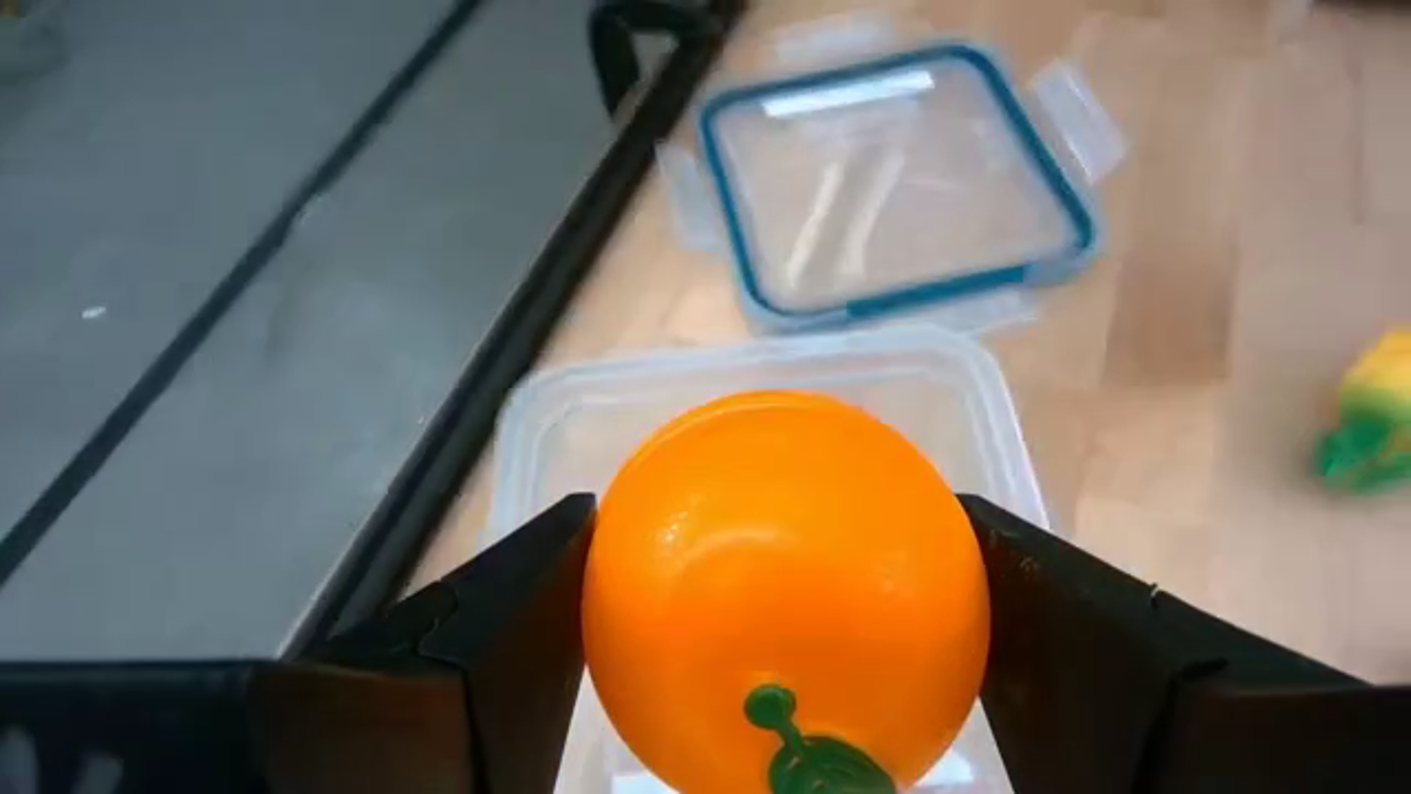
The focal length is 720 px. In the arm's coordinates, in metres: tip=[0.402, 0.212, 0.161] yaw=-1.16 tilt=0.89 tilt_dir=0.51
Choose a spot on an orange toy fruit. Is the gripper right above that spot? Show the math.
Orange toy fruit: pixel (785, 578)
Where the gripper would land: (778, 529)
Offset right in the picture ≈ 0.001 m
Offset up in the picture ≈ -0.017 m
Picture right, in the arm's axes = (cos(yaw), sin(yaw)) = (cos(-1.16), sin(-1.16)) = (0.399, -0.917)
Picture up, in the arm's axes = (-sin(yaw), cos(yaw)) = (0.917, 0.399)
Move = offset right · picture right + offset up · picture up = 0.001 · (0.399, -0.917) + (-0.017) · (0.917, 0.399) = (-0.015, -0.008) m
Goal = tip + move = (0.402, 0.212) + (-0.015, -0.008) = (0.387, 0.204) m
Length of the move = √((-0.015)² + (-0.008)²) = 0.017 m
Lined up (within 0.02 m)? 0.017 < 0.02, so yes
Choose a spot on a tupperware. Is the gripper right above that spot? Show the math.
Tupperware: pixel (552, 420)
Where the gripper would land: (778, 529)
Offset right in the picture ≈ -0.082 m
Offset up in the picture ≈ 0.086 m
Picture right, in the arm's axes = (cos(yaw), sin(yaw)) = (cos(-1.16), sin(-1.16)) = (0.399, -0.917)
Picture up, in the arm's axes = (-sin(yaw), cos(yaw)) = (0.917, 0.399)
Move = offset right · picture right + offset up · picture up = -0.082 · (0.399, -0.917) + 0.086 · (0.917, 0.399) = (0.046, 0.110) m
Goal = tip + move = (0.402, 0.212) + (0.046, 0.110) = (0.448, 0.322) m
Length of the move = √(0.046² + 0.110²) = 0.119 m
Lined up (within 0.02 m)? 0.119 ≥ 0.02, so no
